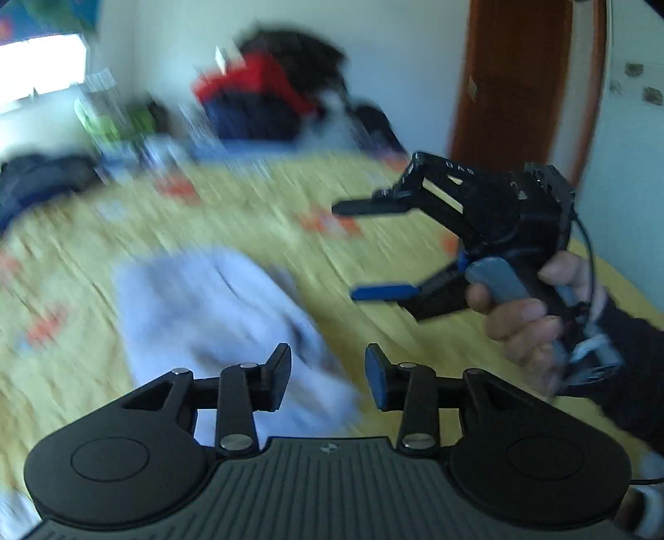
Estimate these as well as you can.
Estimate the distance that separates pixel (x=520, y=233) and pixel (x=130, y=133). Use a full sentence. A string stretched from pixel (x=520, y=233) to pixel (x=130, y=133) would measure 2324 mm.
What distance separates pixel (x=273, y=199) from pixel (x=84, y=228)? Tell me briefly. Straight-line distance, pixel (x=273, y=199) to pixel (x=84, y=228): 341 mm.
Depth order question: does pixel (x=520, y=233) come after pixel (x=538, y=113) going away from the camera? Write 1 for yes and 0 for no. 0
How far is pixel (x=538, y=113) located from pixel (x=425, y=245)? Tell me briefly. Straight-line distance, pixel (x=538, y=113) to pixel (x=425, y=245): 2293 mm.
Between pixel (x=273, y=199) and pixel (x=425, y=245), which is nearer the lens? Use a full sentence. Pixel (x=425, y=245) and pixel (x=273, y=199) differ in depth, and the closer of them is pixel (x=425, y=245).
From the camera, how far is pixel (x=84, y=228)? Tell me briefly. The depth of pixel (x=84, y=228) is 391 mm.
Is pixel (x=130, y=133) in front of pixel (x=544, y=323), as seen from the camera? Write 1 for yes and 0 for no. 0
